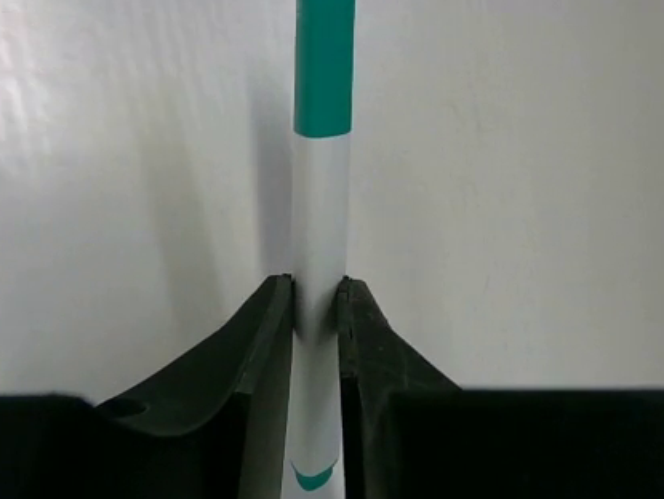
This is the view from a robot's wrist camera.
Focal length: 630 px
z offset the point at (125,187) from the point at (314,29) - 50 mm
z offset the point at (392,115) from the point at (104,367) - 29 mm
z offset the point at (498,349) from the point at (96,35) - 58 mm
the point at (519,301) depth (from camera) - 227 mm
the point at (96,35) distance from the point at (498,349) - 165 mm
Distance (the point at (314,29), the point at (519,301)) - 141 mm
